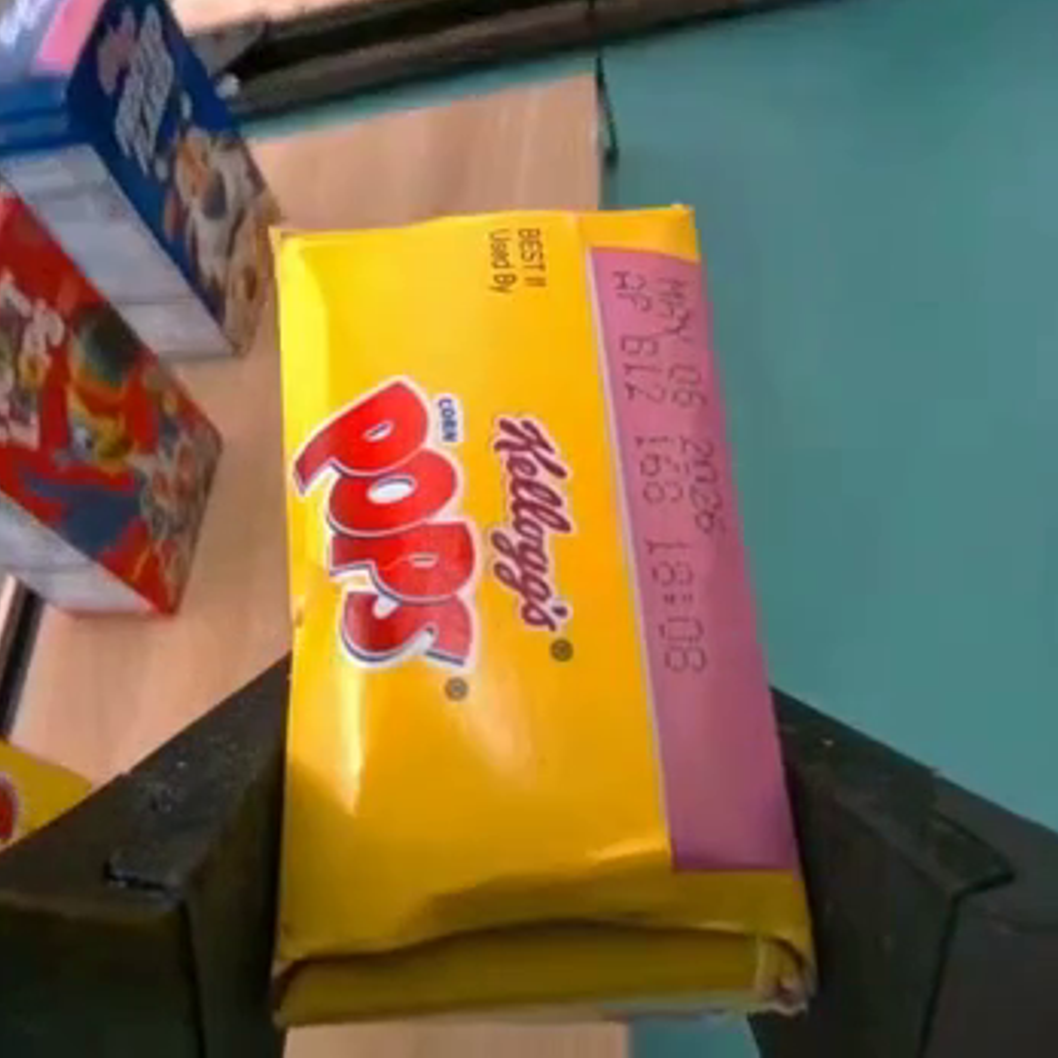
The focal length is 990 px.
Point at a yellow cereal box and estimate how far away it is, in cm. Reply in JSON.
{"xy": [541, 839], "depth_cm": 7.3}
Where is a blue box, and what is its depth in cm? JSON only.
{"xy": [92, 114], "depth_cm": 28.7}
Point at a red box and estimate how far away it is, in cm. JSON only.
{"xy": [13, 416], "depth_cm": 25.6}
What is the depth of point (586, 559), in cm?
8.3
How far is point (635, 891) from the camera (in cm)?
7.2
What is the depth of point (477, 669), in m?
0.079
